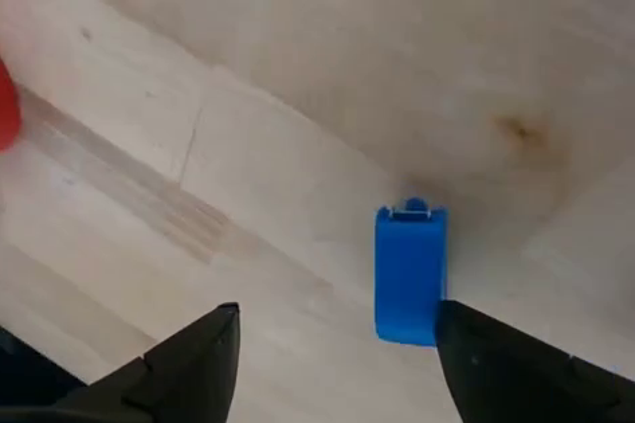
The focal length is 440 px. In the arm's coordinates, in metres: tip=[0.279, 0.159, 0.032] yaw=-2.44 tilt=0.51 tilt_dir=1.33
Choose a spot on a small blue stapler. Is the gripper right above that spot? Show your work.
Small blue stapler: pixel (410, 273)
Going straight down, the gripper lands at: (373, 244)
Error right in the image ≈ 0.014 m
Error up in the image ≈ 0.008 m (as if seen from straight overhead; perspective puts the point's pixel below the landing spot)
Image right, in the arm's axes = (cos(yaw), sin(yaw)) = (cos(-2.44), sin(-2.44)) = (-0.764, -0.645)
Image up, in the arm's axes = (-sin(yaw), cos(yaw)) = (0.645, -0.764)
Move = error right × image right + error up × image up = 0.014 × (-0.764, -0.645) + 0.008 × (0.645, -0.764) = (-0.006, -0.015) m
Target = tip + move = (0.279, 0.159) + (-0.006, -0.015) = (0.273, 0.144) m
Length of the move = √((-0.006)² + (-0.015)²) = 0.016 m
Lined up (within 0.02 m)? 0.016 < 0.02, so yes
